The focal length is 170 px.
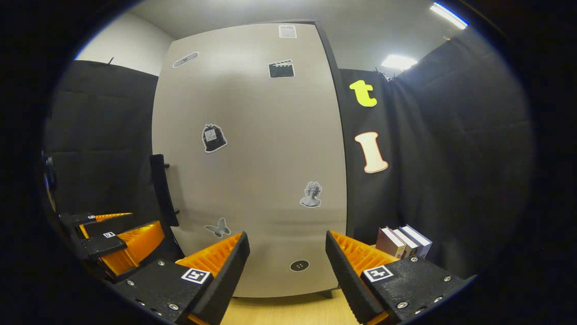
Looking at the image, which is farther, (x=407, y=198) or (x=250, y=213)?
(x=407, y=198)

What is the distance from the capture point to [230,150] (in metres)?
0.272

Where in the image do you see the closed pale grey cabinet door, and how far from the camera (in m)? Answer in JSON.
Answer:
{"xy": [249, 167], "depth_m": 0.275}

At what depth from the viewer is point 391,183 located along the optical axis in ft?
2.666

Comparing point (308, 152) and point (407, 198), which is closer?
point (308, 152)

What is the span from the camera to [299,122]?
0.888 ft

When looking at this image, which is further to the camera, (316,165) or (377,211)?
(377,211)

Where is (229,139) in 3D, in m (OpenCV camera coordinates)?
(-0.102, -0.045, 0.271)

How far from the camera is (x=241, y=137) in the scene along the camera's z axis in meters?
0.271

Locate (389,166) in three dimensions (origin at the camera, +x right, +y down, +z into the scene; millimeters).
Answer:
(595, 31, 835)

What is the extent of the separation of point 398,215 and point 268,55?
3.531ft

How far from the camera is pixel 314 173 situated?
10.90 inches

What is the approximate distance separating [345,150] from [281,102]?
14.6cm

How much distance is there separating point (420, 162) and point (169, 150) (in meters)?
1.084

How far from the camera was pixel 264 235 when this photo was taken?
28.2 cm

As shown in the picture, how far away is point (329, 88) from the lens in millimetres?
266

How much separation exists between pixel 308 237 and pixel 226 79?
0.378 m

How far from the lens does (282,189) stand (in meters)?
0.278
